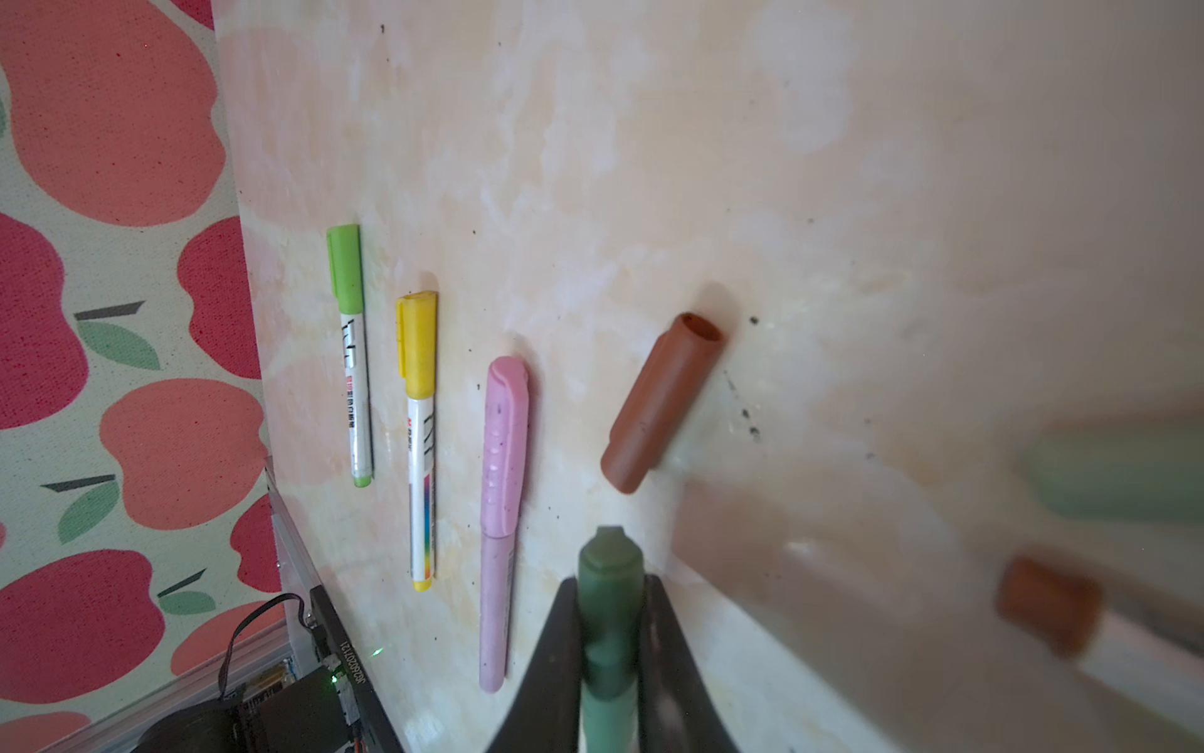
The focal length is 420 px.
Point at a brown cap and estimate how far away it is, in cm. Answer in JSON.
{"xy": [683, 356], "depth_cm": 8.3}
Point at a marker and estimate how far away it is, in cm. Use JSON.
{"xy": [416, 307], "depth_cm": 16.2}
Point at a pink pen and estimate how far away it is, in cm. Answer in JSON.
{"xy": [508, 369], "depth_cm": 12.7}
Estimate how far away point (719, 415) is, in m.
0.09
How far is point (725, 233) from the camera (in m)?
0.08
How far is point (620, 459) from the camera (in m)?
0.10
